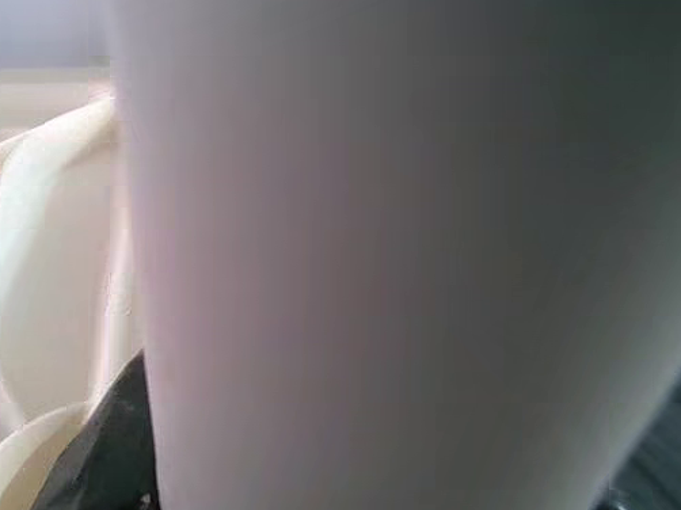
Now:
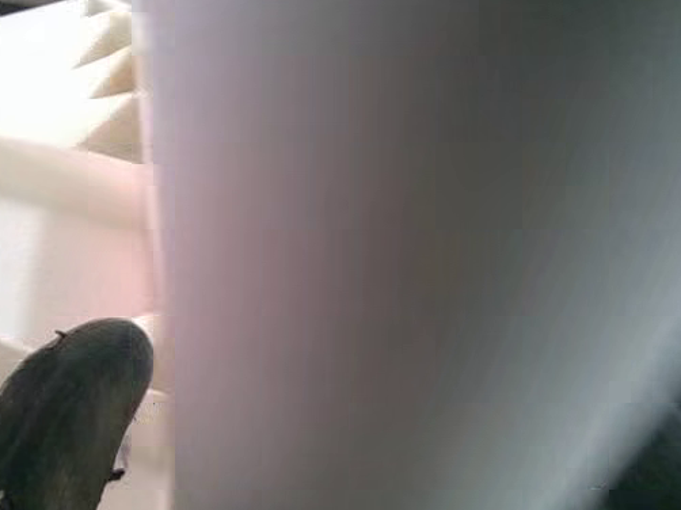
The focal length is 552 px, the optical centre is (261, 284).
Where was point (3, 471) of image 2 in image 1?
out of view
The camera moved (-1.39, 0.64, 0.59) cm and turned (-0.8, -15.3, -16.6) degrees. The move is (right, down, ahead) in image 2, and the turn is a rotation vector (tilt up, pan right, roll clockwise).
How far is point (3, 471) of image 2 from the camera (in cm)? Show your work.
In image 1: out of view, so can't triangulate
Estimated depth: about 5.8 cm
